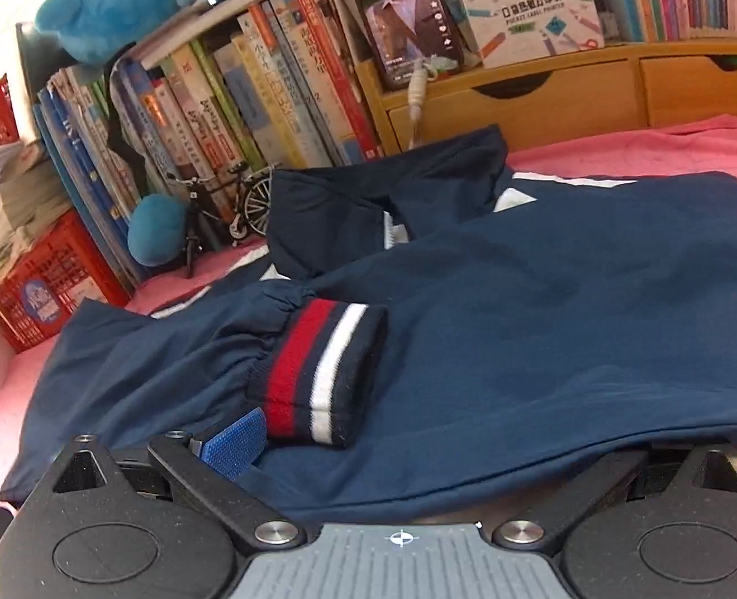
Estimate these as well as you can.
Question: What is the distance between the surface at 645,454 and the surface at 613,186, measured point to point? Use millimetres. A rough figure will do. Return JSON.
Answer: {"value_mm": 195}

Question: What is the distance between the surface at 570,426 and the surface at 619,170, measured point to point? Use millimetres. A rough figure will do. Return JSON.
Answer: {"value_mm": 252}

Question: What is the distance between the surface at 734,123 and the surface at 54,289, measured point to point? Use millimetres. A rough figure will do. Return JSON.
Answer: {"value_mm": 816}

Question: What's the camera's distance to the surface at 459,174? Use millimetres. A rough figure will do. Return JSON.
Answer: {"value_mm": 272}

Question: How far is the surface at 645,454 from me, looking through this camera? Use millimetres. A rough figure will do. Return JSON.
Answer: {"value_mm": 72}

